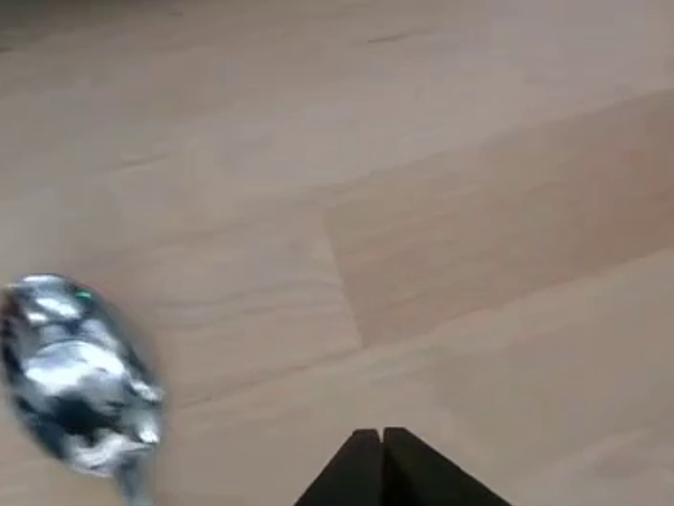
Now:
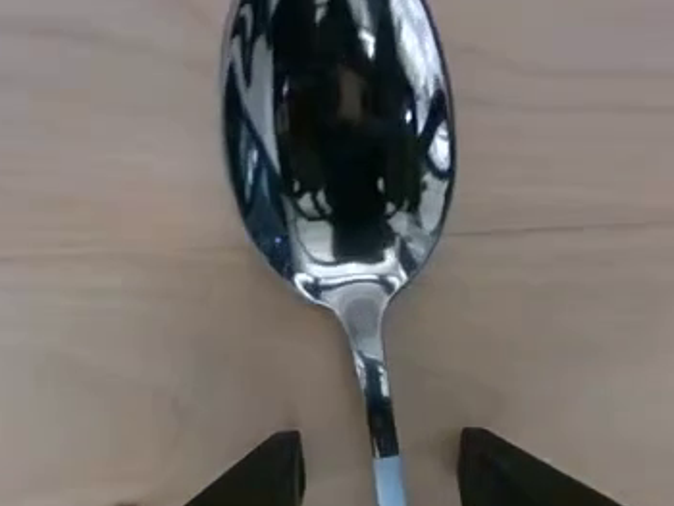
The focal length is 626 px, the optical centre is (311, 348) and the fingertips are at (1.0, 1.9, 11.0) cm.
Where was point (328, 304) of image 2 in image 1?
[103, 474]
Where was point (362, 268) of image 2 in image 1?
[118, 447]
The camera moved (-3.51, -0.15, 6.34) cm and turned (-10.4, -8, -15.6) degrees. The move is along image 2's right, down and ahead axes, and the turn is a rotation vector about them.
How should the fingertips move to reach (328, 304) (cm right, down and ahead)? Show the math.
In image 1: (103, 474)
Lens distortion: small
With the camera's turn undone = (103, 474) rotated by (10.4, 8, 15.6) degrees = (188, 312)
Disparity in x = 188 - 328 = -140 px
Pixels from centre = 188 - 311 = -123 px
Depth = (focal length · move right - pixels from centre · move ahead) / disparity = (626 · (-3.51) - (-123) · 6.34) / (-140) = (-2197.26 - (-779.82)) / (-140) = -1417.44 / (-140) = 10.1 cm
Right of the camera = (x - centre x) · depth / focal length = (328 - 311) · 10.1 / 626 = 0.3 cm
Down from the camera = (y - centre y) · depth / focal length = (304 - 348) · 10.1 / 626 = -0.7 cm
From the fingertips = (right, down, depth) - fingertips = (0.3, -0.7, 10.1) - (1.0, 1.9, 11.0) = (-0.7, -2.6, -0.9) cm
Between the fingers? no
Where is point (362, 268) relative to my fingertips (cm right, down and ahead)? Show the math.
In image 1: (118, 447)
Lens distortion: small
With the camera's turn undone = (118, 447) rotated by (10.4, 8, 15.6) degrees = (207, 291)
Disparity in x = 207 - 362 = -155 px
Pixels from centre = 207 - 311 = -104 px
Depth = (focal length · move right - pixels from centre · move ahead) / disparity = (626 · (-3.51) - (-104) · 6.34) / (-155) = (-2197.26 - (-659.36)) / (-155) = -1537.9 / (-155) = 9.9 cm
Right of the camera = (x - centre x) · depth / focal length = (362 - 311) · 9.9 / 626 = 0.8 cm
Down from the camera = (y - centre y) · depth / focal length = (268 - 348) · 9.9 / 626 = -1.3 cm
From the fingertips = (right, down, depth) - fingertips = (0.8, -1.3, 9.9) - (1.0, 1.9, 11.0) = (-0.2, -3.2, -1.1) cm
Between the fingers? no
